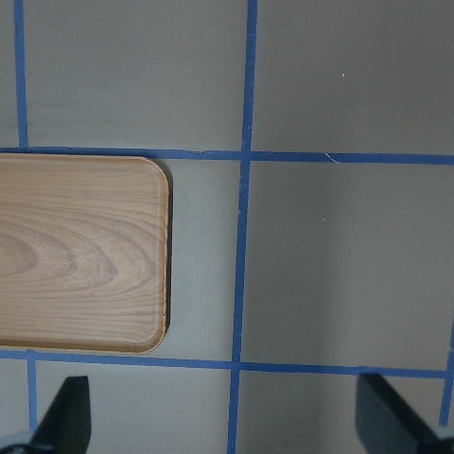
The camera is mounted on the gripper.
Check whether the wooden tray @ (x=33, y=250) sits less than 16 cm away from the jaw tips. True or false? False.
